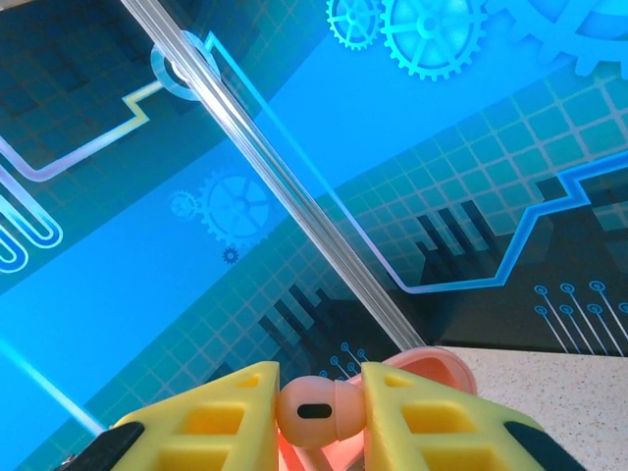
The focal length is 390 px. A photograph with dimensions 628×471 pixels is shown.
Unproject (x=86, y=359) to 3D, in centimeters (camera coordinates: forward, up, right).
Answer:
(56.4, -17.8, -33.9)

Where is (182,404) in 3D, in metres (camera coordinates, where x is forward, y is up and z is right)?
(0.070, -0.030, -0.024)

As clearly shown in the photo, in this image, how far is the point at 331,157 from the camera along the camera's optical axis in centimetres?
66.9

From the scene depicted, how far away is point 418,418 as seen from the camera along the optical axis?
0.234 feet

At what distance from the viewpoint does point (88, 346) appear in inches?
22.33

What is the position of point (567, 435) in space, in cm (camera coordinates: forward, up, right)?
(49.4, -25.4, 32.8)

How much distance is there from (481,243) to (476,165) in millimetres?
134

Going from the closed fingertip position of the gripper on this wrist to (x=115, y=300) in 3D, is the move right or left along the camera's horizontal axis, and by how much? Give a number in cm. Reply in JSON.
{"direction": "left", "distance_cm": 31.4}

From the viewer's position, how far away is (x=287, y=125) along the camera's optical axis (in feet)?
2.246

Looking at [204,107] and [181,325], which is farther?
[204,107]

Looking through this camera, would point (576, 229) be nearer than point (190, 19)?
Yes

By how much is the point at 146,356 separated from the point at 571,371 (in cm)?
64.7

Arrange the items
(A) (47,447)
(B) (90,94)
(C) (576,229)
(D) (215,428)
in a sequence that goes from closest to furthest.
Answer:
(D) (215,428) < (C) (576,229) < (A) (47,447) < (B) (90,94)

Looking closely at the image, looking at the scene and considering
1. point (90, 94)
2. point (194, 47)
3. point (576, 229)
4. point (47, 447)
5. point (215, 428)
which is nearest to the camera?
point (215, 428)

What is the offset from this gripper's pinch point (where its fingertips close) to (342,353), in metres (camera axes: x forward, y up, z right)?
(0.693, -0.199, 0.055)

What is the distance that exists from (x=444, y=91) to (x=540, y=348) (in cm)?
45.1

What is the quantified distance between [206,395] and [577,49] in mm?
444

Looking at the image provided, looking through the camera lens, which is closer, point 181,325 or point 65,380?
point 65,380

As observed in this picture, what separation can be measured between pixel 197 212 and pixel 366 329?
424 millimetres

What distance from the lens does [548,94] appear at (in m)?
0.397

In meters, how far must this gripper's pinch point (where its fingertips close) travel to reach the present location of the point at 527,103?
0.436

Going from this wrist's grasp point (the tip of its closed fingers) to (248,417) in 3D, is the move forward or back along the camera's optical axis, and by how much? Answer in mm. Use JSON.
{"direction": "back", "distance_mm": 27}

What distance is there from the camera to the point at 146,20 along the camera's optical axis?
2.214 feet

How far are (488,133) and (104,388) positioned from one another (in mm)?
640

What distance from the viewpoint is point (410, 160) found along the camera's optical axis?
564 millimetres

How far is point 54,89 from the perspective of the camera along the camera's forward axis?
602 mm

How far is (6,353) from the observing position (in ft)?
1.698
